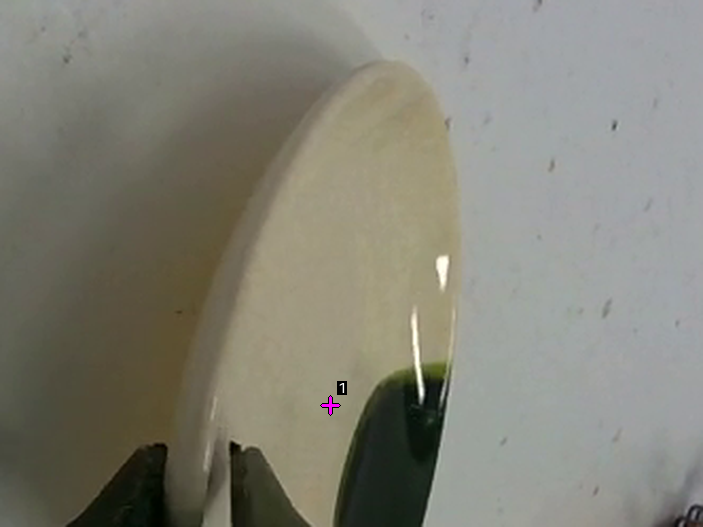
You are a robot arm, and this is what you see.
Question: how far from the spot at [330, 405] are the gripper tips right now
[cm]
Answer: About 6.7 cm

